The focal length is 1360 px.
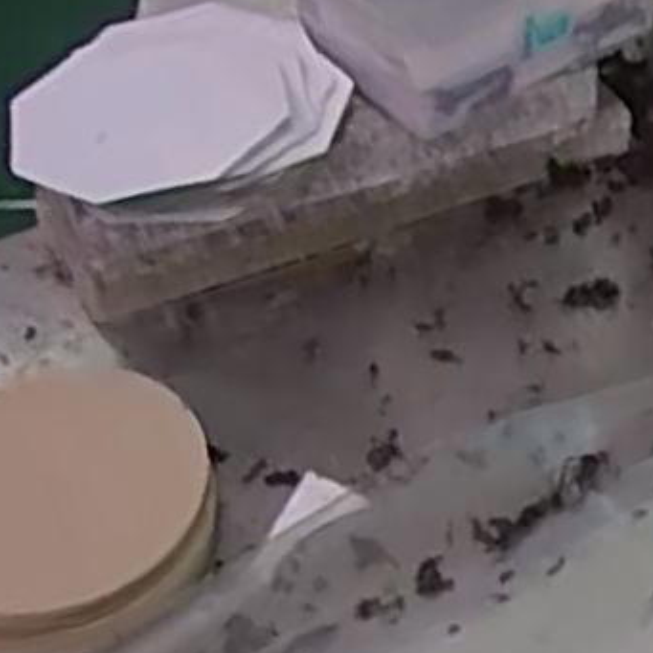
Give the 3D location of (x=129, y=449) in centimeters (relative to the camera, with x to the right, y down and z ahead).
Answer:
(-8.7, 5.4, 60.9)

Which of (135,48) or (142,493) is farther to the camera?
(135,48)

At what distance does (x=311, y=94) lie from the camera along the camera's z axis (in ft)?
2.332

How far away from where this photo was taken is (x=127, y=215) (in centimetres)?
68.1

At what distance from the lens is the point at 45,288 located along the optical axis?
0.763 meters

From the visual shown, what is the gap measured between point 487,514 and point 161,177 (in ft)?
0.726

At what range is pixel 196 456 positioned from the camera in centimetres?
60.0

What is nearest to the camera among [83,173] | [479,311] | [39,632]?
[39,632]

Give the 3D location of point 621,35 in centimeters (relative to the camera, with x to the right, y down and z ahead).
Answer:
(16.2, -16.0, 74.6)

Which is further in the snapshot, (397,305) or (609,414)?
(397,305)

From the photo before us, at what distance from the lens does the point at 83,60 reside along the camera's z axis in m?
0.748

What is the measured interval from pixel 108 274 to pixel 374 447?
0.167 metres

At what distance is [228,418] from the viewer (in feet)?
2.301

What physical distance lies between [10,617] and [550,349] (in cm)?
30.4

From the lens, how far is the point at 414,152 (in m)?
0.735

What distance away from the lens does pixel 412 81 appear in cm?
70.4

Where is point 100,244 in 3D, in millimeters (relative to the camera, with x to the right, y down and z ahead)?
(-113, -41, 701)

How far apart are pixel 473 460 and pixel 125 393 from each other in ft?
0.557

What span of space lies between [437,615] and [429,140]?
265mm

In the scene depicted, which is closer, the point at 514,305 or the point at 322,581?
the point at 322,581

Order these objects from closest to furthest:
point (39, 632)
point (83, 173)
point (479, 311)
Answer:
point (39, 632) → point (83, 173) → point (479, 311)

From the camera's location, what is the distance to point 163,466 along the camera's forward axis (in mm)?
599

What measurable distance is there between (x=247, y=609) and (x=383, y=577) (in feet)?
0.205
